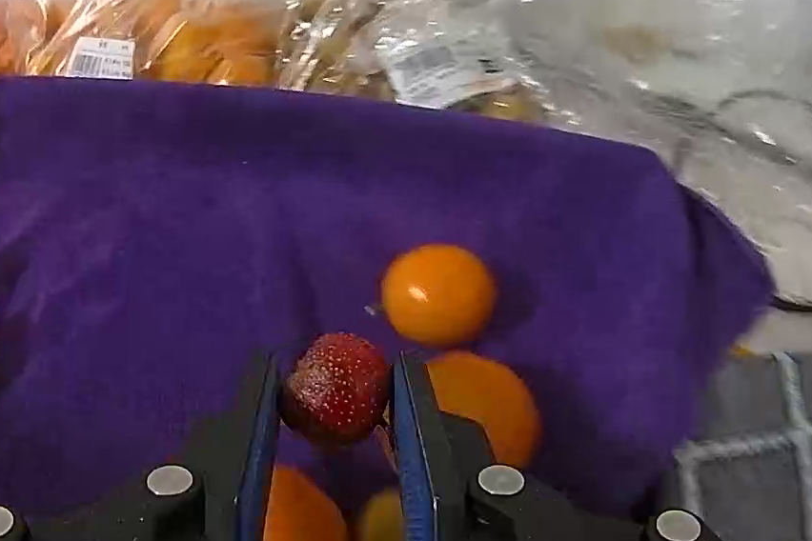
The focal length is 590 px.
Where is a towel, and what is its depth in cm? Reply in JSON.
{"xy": [227, 191], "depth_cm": 23.8}
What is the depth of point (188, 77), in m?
0.266
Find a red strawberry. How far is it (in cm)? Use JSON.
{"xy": [334, 399], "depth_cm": 10.9}
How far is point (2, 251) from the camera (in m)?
0.231
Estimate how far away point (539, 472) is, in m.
0.138
